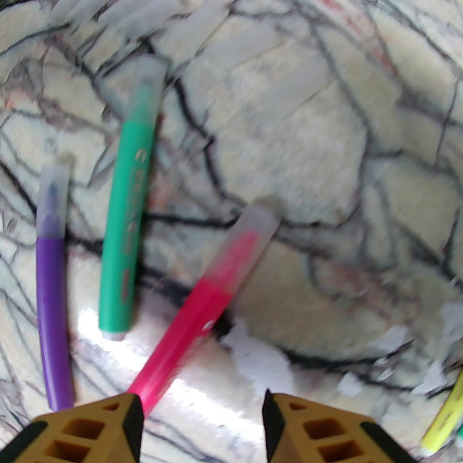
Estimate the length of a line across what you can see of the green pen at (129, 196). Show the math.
Real size ≈ 1.5 cm
Edges: (111, 194), (144, 199)
Size in pixels = √((144 − 111)² + (199 − 194)²) = 33 px
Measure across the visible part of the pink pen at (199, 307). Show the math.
Real size ≈ 1.5 cm
Edges: (186, 299), (217, 319)
Size in pixels = √((217 − 186)² + (319 − 299)²) = 37 px
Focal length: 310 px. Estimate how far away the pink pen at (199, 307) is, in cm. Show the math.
Distance from the camera = focal length × real size / size in pixels = 310 × 1.5 / 37 = 12.6 cm
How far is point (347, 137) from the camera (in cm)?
12.6
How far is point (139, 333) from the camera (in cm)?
13.4
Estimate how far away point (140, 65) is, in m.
0.14
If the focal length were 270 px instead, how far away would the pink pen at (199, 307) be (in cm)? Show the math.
Distance from the camera = focal length × real size / size in pixels = 270 × 1.5 / 37 = 10.9 cm
